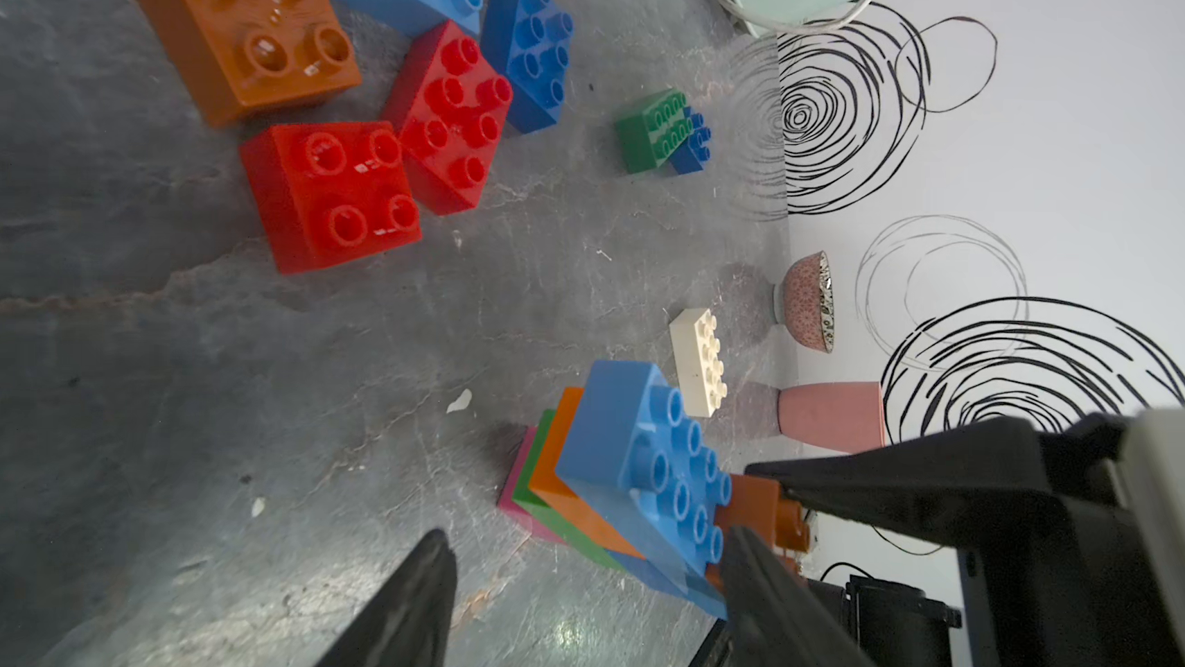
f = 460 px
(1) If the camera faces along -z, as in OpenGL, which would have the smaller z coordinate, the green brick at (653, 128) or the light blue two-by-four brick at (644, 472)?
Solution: the green brick
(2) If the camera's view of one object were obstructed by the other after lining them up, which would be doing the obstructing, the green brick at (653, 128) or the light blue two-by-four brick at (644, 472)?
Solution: the light blue two-by-four brick
